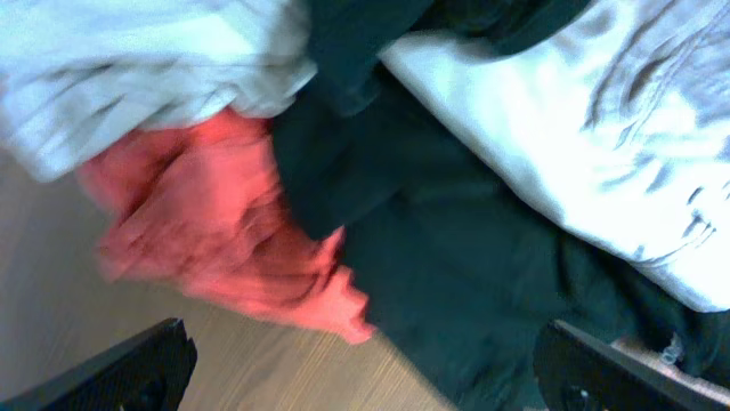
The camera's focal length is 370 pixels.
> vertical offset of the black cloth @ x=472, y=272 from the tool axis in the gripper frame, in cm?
6.0 centimetres down
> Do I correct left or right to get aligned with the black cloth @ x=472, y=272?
right
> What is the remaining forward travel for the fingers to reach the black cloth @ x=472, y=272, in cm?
approx. 11.6 centimetres
